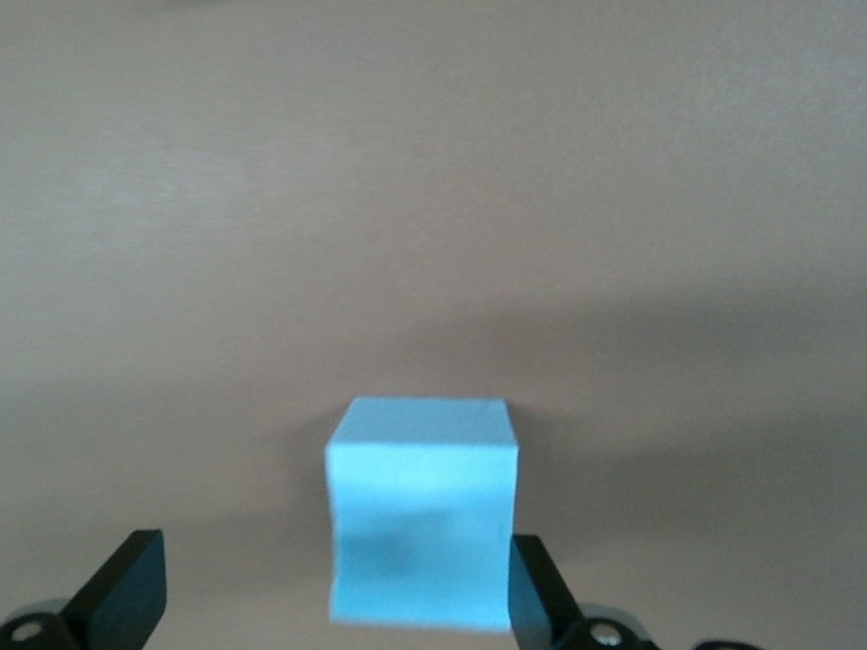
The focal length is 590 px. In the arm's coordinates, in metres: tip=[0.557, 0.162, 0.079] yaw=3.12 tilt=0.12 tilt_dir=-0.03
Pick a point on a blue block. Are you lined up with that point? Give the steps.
Blue block: at (422, 510)
Where the gripper would land: (356, 510)
Offset right in the image ≈ 0.021 m
Offset up in the image ≈ 0.001 m
Image right, in the arm's axes = (cos(yaw), sin(yaw)) = (cos(3.12), sin(3.12)) = (-1.000, 0.022)
Image up, in the arm's axes = (-sin(yaw), cos(yaw)) = (-0.022, -1.000)
Move = offset right × image right + offset up × image up = 0.021 × (-1.000, 0.022) + 0.001 × (-0.022, -1.000) = (-0.021, -0.001) m
New position = tip + move = (0.557, 0.162) + (-0.021, -0.001) = (0.536, 0.161) m
Distance to move = √((-0.021)² + (-0.001)²) = 0.021 m
Lined up (within 0.02 m)? 0.021 ≥ 0.02, so no
